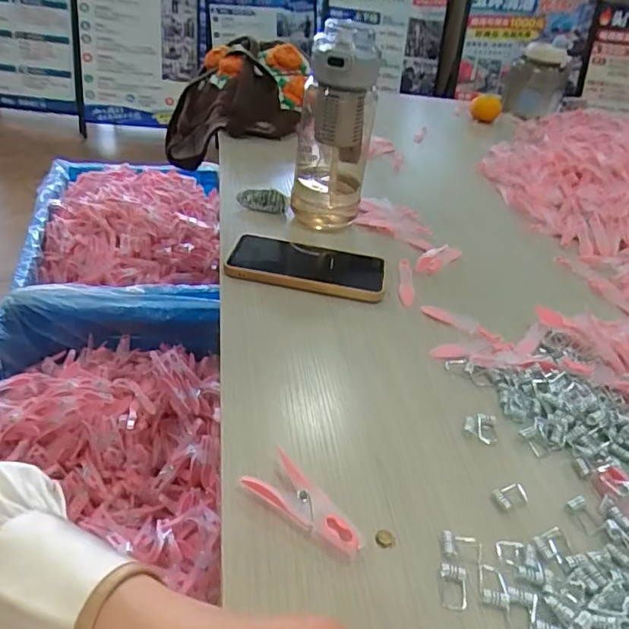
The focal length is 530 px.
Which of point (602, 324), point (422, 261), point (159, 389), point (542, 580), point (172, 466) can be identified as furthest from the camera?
point (159, 389)

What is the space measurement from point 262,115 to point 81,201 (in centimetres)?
67.5

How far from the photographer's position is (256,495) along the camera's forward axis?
32.1cm

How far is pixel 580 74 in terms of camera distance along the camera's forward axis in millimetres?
2400

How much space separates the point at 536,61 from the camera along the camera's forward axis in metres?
1.144

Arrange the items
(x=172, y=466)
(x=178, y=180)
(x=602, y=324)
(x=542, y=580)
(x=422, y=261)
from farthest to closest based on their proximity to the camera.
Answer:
(x=178, y=180), (x=172, y=466), (x=422, y=261), (x=602, y=324), (x=542, y=580)

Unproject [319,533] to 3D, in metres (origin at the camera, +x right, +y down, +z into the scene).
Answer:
(0.003, 0.126, 0.304)

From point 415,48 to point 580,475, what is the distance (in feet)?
7.955

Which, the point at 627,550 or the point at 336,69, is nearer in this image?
the point at 627,550

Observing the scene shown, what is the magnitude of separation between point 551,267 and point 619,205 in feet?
0.675

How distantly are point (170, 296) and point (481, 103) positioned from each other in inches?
28.50

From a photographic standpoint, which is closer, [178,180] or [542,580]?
[542,580]

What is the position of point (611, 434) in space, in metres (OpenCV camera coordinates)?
(0.218, 0.088, 0.390)

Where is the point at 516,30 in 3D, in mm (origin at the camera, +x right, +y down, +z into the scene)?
(869, -1222, 2289)

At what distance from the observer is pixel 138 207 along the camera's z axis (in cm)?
121.4

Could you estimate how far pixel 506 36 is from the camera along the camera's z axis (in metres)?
2.308

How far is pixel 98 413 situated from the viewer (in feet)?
2.741

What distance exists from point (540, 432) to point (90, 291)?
2.816 feet

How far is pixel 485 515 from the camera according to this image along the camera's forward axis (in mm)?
336

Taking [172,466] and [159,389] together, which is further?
[159,389]

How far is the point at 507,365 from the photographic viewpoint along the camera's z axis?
1.446 ft

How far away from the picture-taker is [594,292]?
578mm

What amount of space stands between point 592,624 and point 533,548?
0.045 m
